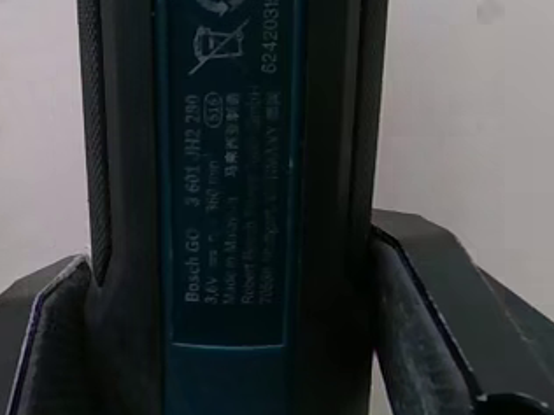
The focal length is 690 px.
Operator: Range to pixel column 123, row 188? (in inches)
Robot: Maybe 2.8 in.
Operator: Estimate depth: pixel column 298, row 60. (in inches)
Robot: The camera is 2.7 in from pixel column 298, row 60.
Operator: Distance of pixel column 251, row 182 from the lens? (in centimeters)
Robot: The depth is 7.1 cm.
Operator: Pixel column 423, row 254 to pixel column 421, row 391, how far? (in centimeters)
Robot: Just about 1.5 cm.
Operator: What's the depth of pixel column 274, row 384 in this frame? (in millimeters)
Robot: Somewhere near 77 mm.
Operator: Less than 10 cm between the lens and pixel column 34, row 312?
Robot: yep
